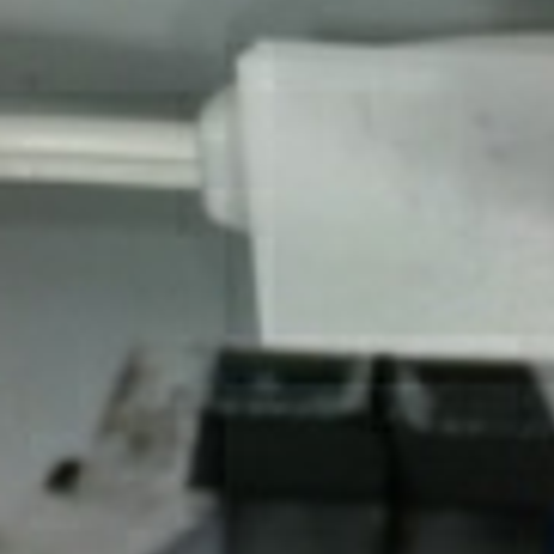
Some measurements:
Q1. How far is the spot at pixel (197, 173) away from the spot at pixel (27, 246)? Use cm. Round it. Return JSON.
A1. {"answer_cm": 3}

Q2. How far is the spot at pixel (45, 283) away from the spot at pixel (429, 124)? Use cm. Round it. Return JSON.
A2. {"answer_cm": 6}

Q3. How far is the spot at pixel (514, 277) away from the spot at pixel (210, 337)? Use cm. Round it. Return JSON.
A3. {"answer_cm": 5}

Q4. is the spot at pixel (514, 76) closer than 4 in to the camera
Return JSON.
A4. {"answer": true}

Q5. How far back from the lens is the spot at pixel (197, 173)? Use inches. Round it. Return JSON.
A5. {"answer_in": 4}

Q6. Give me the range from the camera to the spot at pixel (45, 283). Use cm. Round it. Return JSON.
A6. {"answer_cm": 12}

